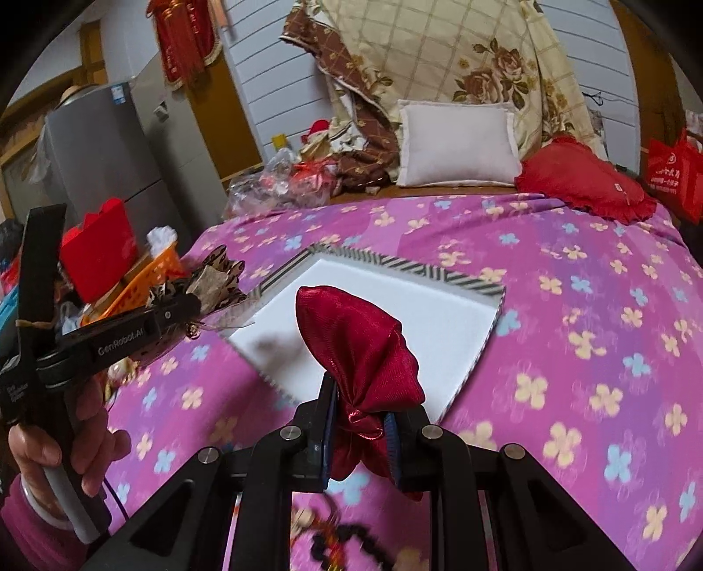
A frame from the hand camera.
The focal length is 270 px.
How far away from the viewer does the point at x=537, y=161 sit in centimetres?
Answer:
roughly 56.0 cm
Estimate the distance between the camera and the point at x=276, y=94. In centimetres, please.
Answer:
roughly 88.1 cm
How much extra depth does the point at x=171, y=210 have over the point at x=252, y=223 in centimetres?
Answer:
roughly 34.5 cm
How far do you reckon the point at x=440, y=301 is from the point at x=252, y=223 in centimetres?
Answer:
roughly 69.4 cm
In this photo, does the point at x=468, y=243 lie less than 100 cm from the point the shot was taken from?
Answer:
yep
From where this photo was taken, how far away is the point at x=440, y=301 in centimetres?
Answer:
roughly 32.8 cm
